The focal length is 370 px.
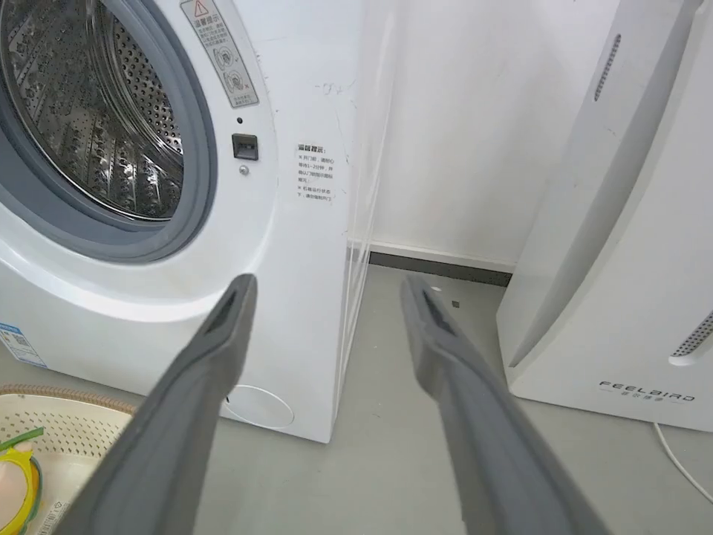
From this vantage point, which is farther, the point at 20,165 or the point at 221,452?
the point at 221,452

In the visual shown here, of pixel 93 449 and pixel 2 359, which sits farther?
pixel 2 359

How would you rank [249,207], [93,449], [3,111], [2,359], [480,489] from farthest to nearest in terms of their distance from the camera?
1. [2,359]
2. [93,449]
3. [3,111]
4. [249,207]
5. [480,489]

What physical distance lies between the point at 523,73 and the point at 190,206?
63.3cm

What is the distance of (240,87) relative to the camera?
0.287m

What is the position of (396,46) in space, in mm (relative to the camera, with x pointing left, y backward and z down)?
(-70, -633, -383)

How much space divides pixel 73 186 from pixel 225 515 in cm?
52.1

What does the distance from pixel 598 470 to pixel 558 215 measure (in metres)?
0.415

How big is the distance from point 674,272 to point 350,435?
50.8 centimetres

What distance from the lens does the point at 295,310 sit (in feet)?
1.310

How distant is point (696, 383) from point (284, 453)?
64.2cm

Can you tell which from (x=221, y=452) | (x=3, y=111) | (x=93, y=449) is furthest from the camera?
(x=221, y=452)

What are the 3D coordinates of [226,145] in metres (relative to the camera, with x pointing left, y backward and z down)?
(0.117, -0.319, -0.111)

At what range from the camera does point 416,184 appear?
84.0 cm

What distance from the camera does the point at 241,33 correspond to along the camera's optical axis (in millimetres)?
262

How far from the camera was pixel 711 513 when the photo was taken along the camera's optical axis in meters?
0.562

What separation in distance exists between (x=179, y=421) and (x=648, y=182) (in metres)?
0.514

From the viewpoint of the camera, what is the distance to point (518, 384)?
66.8 centimetres

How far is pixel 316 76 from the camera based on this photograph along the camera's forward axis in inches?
10.09

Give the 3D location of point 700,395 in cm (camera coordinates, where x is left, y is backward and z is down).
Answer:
(-53.7, -59.5, 20.0)

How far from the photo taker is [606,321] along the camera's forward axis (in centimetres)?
53.5

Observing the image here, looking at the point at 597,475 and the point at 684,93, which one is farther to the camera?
the point at 597,475

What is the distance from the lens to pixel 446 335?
0.297 ft
